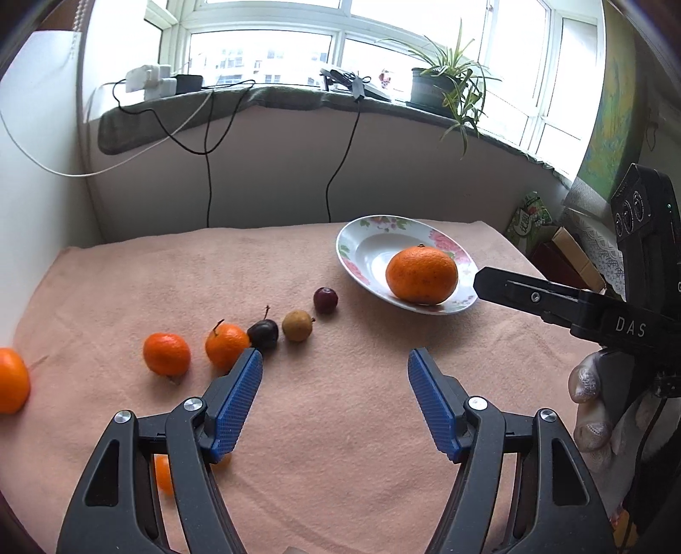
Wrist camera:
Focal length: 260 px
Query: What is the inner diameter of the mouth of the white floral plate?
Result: 6.3 inches.
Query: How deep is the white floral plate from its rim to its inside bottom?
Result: 1.1 inches.
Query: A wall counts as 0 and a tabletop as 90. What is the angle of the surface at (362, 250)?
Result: 57 deg.
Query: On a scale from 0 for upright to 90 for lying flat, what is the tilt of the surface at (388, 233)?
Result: 58 deg.
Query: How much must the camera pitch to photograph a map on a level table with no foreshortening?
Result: 50 deg.
